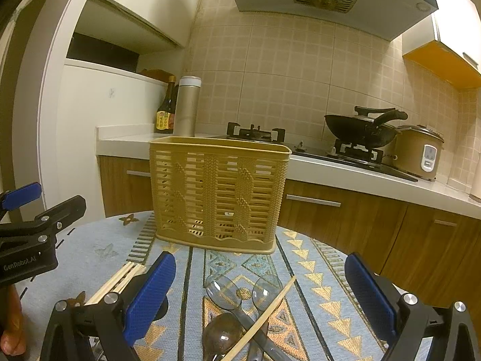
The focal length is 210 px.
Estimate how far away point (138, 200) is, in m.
0.572
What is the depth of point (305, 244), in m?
0.325
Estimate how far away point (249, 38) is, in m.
0.870
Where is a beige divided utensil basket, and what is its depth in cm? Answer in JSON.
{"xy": [216, 191], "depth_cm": 25.5}
